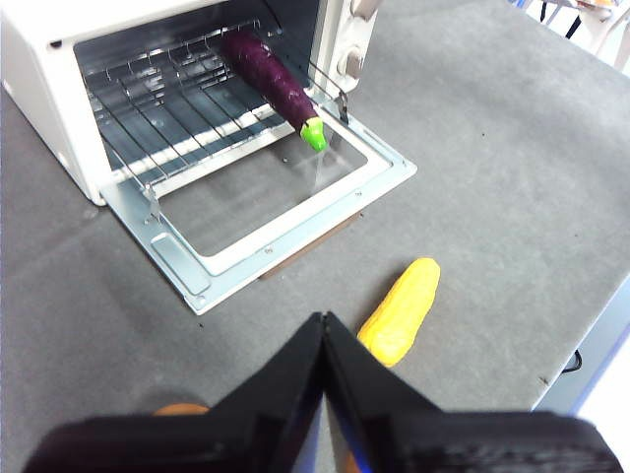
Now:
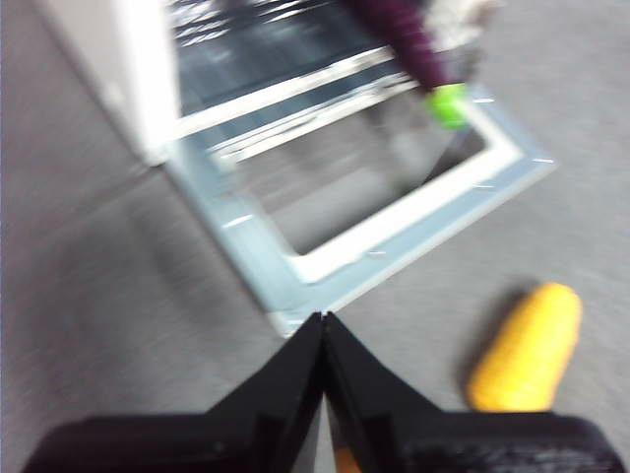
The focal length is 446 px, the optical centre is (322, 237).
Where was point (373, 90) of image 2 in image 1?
[270, 132]
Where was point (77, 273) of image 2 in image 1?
[44, 292]
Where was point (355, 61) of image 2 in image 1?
[256, 114]
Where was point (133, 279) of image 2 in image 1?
[86, 293]
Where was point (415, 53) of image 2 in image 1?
[288, 101]
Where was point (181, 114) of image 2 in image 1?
[114, 167]
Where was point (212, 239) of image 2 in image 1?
[148, 258]
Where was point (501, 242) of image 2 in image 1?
[389, 236]
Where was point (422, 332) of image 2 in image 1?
[322, 309]
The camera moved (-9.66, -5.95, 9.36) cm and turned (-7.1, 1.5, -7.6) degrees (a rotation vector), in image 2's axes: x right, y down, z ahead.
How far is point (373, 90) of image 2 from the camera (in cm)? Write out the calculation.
Match in image 1: (270, 132)
Lens distortion: small
Corrected for the turn = (270, 132) rotated by (7.1, -1.5, 7.6) degrees = (275, 64)
Shift in x = 275 - 373 = -98 px
Pixels from centre = 275 - 322 = -47 px
Depth = (focal length * move right - pixels from centre * move ahead) / shift = (446 * (-9.66) - (-47) * 9.36) / (-98) = (-4308.36 - (-439.92)) / (-98) = -3868.44 / (-98) = 39.5 cm
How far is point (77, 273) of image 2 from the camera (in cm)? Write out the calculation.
Match in image 1: (44, 292)
Lens distortion: small
Corrected for the turn = (44, 292) rotated by (7.1, -1.5, 7.6) degrees = (27, 199)
Shift in y = 199 - 273 = -74 px
Pixels from centre = 199 - 237 = -38 px
Depth = (focal length * move down - pixels from centre * move ahead) / shift = (446 * (-5.95) - (-38) * 9.36) / (-74) = (-2653.7 - (-355.68)) / (-74) = -2298.02 / (-74) = 31.1 cm
